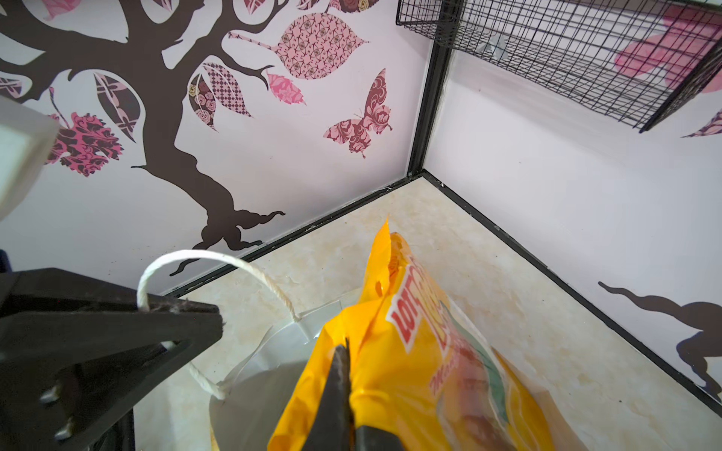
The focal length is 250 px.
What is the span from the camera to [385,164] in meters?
0.687

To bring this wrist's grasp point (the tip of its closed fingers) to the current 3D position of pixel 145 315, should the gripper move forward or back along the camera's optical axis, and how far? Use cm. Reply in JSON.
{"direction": "forward", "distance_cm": 2.4}

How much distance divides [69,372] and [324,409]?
0.122 metres

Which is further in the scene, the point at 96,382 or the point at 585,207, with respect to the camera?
the point at 585,207

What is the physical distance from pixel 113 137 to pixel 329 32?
0.345 m

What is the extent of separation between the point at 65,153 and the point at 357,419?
46.8cm

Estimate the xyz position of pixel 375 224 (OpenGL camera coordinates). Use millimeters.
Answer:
(58, -22, -590)

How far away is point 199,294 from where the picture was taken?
0.475m

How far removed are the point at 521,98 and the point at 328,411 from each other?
58.0 centimetres

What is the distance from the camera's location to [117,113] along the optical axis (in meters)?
0.329

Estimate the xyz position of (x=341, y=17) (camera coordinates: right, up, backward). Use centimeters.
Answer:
(-1.4, 29.7, -40.7)

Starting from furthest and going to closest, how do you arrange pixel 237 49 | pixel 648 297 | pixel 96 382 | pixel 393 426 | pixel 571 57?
1. pixel 648 297
2. pixel 571 57
3. pixel 237 49
4. pixel 96 382
5. pixel 393 426

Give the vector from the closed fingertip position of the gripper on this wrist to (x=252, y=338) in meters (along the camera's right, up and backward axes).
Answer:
(-0.165, -0.146, -0.332)

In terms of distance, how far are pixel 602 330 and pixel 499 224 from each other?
24.6 cm

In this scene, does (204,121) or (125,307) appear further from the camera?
(204,121)

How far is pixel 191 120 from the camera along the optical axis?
38.0 centimetres

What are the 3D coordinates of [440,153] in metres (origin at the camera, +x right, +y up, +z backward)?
(0.239, 0.150, -0.671)

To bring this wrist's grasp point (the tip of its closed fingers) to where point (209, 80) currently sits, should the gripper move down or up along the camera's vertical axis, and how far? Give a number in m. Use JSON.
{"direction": "up", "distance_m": 0.229}

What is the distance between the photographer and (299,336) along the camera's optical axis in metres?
0.188

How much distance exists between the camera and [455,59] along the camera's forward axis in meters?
0.550

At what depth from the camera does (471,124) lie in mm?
573

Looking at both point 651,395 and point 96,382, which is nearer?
point 96,382

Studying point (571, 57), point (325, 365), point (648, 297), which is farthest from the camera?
point (648, 297)

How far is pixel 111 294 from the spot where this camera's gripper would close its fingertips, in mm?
119

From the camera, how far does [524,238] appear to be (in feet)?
1.840

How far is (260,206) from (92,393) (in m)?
0.442

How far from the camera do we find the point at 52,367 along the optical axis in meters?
0.094
